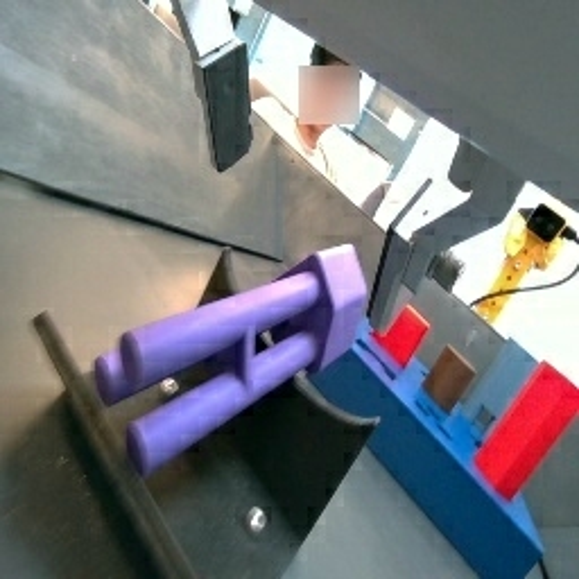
In terms of distance to the camera, between the spot at 469,347 and the spot at 87,211 the larger belongs to the spot at 469,347.
As for the spot at 342,446 and the spot at 394,111, the farther away is the spot at 394,111.
Of the spot at 30,41 and the spot at 514,342, the more remote from the camera is the spot at 514,342.
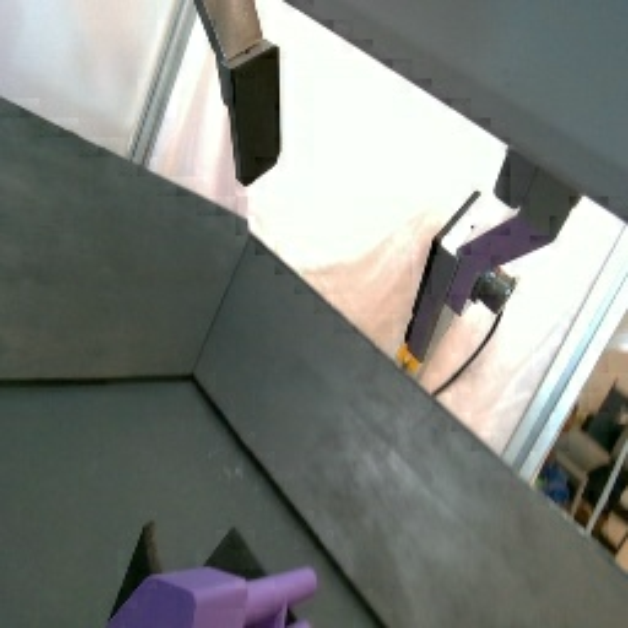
In terms of distance to the camera, between the spot at 472,555 and the spot at 214,256 the larger belongs to the spot at 214,256.
As for the spot at 369,175 and the spot at 553,192, the farther away is the spot at 369,175.
Of the spot at 305,47 and the spot at 275,136, the more remote from the camera is the spot at 305,47.
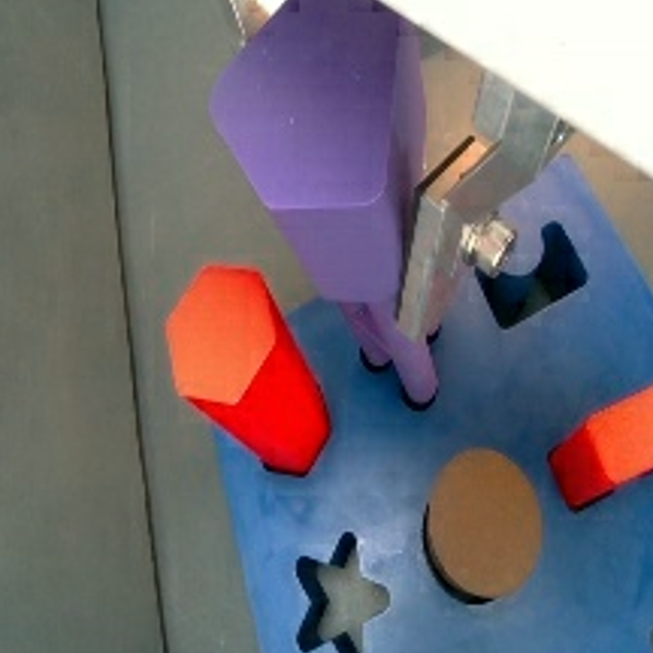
In terms of distance to the camera, between the spot at 364,436 and the spot at 367,170 the larger belongs to the spot at 364,436.
As for the spot at 373,448 and the spot at 49,282, the farther away is the spot at 49,282.
Of the spot at 16,291 and the spot at 385,388, the more remote from the camera is the spot at 16,291.
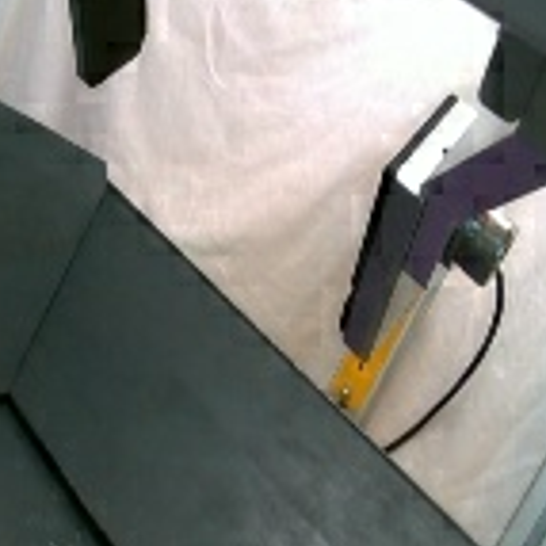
In terms of distance to the camera, between the spot at 479,162 and the spot at 322,108 the larger belongs to the spot at 322,108.
As for the spot at 372,250 and the spot at 89,292, the farther away is the spot at 89,292.
